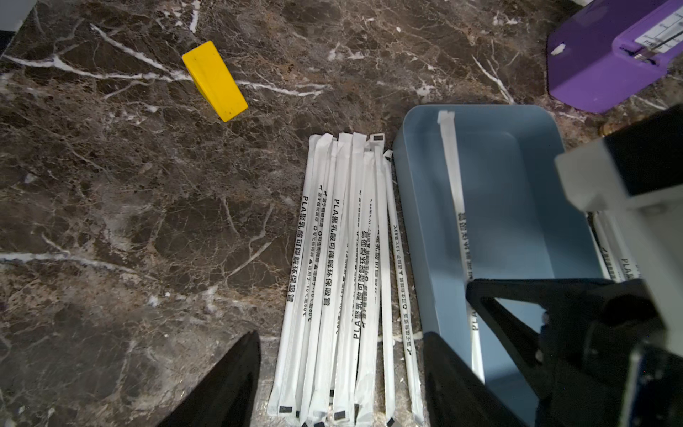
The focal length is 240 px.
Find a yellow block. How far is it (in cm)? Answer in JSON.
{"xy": [207, 68], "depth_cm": 21.1}
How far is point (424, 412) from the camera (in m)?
0.216
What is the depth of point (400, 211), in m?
0.253
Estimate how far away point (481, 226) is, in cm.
26.0
